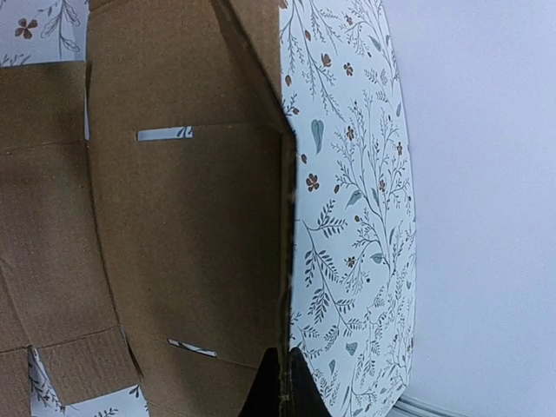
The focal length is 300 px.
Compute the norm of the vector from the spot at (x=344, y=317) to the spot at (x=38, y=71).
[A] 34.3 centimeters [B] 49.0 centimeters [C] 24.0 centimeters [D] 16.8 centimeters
A
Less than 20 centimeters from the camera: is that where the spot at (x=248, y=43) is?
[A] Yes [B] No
A
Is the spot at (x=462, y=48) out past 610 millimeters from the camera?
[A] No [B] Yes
A
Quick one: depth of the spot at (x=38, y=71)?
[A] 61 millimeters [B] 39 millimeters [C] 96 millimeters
C
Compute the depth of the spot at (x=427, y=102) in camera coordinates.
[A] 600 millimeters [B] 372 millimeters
B
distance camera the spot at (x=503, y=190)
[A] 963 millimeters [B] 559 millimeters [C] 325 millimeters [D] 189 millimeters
C
